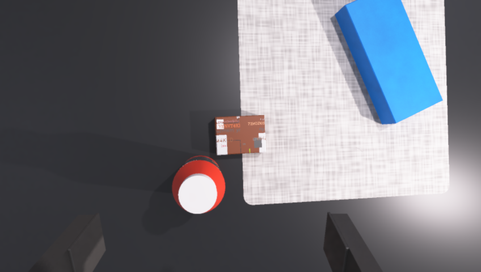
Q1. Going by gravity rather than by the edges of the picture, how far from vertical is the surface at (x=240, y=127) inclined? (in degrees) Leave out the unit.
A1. 90

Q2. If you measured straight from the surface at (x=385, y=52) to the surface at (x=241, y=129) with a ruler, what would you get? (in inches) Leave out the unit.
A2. 7.4

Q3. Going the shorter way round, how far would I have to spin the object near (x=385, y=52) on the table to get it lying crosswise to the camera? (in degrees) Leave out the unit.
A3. 65

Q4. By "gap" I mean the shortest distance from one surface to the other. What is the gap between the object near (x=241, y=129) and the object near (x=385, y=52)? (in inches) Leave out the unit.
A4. 5.3

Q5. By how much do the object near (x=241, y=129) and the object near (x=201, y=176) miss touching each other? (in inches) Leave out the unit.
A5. 0.3

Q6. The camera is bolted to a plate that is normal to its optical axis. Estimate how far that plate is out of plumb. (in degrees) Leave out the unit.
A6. 83

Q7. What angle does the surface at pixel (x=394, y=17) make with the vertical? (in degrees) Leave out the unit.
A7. 90

